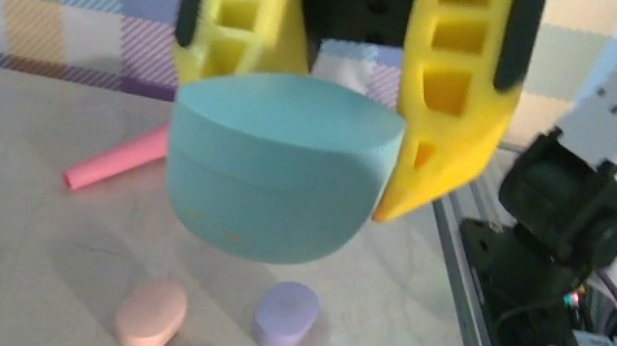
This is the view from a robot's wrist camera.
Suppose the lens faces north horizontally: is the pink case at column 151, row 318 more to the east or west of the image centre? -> west
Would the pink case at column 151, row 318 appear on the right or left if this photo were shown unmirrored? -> left
